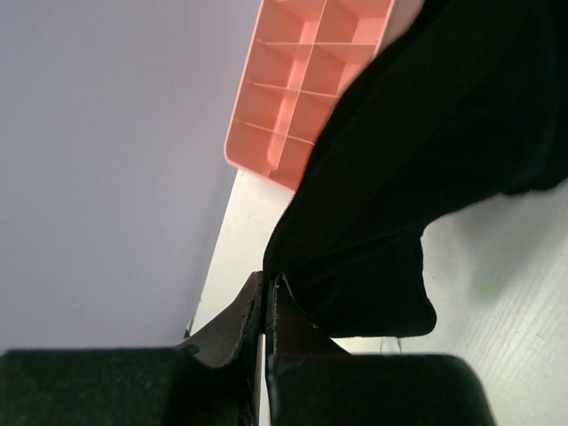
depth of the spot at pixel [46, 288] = 0.532 metres.
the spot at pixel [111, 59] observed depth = 0.467 metres.
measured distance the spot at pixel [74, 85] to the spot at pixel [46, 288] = 0.311 metres.
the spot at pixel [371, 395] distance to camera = 0.031 metres.
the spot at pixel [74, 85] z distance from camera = 0.453 metres.
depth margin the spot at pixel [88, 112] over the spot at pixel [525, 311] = 0.167 metres.
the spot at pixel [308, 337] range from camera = 0.079 metres.
